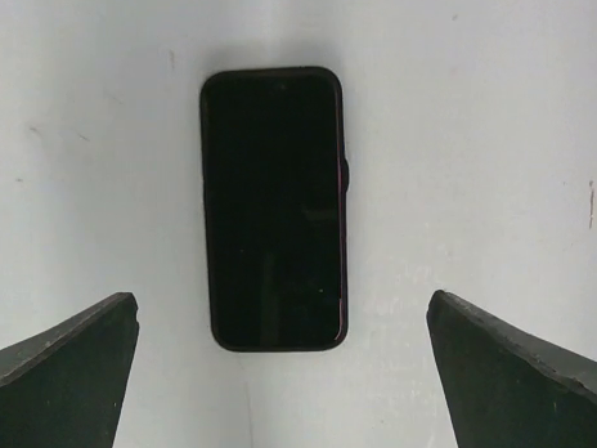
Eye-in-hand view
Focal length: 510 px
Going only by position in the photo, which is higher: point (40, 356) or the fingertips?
The fingertips are higher in the photo.
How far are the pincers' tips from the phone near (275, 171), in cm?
It's 13.0 centimeters.
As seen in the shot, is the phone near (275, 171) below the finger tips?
No.
